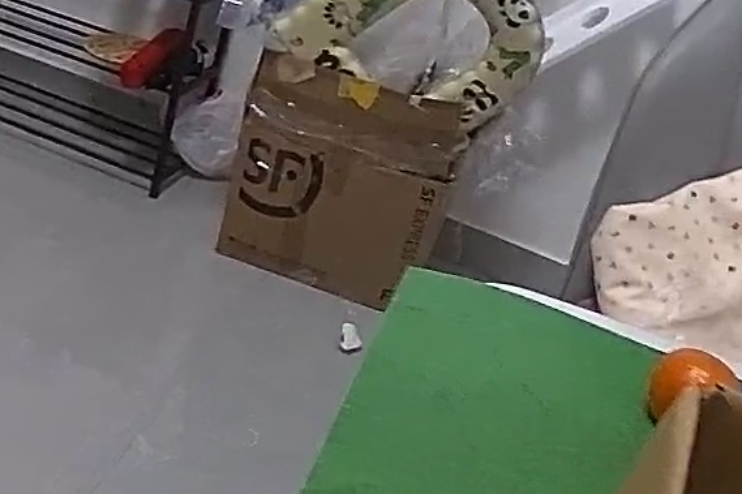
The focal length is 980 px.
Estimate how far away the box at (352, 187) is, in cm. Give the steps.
Real size ≈ 38.7 cm
Endpoints: (238, 152), (443, 216)
Size in pixels = √((443 − 238)² + (216 − 152)²) = 215 px
Distance = focal length × real size / size in pixels = 980 × 38.7 / 215 = 176.4 cm
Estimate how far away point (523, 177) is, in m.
1.940
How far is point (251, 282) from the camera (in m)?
1.781
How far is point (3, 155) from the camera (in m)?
1.845
